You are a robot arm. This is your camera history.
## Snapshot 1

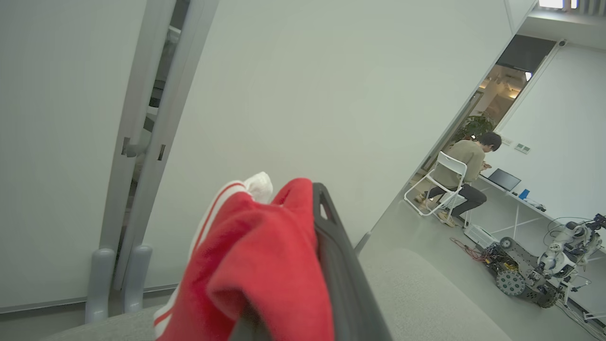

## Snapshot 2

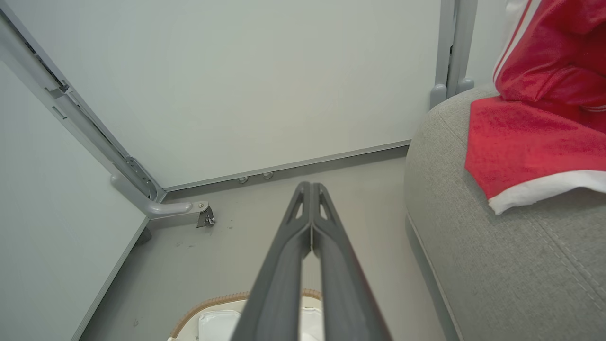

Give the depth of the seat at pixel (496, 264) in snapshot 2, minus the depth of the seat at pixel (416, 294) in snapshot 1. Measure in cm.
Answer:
-40.4
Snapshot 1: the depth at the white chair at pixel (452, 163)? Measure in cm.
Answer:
247.8
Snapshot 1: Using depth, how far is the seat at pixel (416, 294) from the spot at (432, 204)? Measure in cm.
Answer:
265.3
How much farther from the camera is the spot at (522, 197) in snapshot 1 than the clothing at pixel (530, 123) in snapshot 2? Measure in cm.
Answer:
241.8
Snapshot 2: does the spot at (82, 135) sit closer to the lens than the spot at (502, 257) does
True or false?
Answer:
false
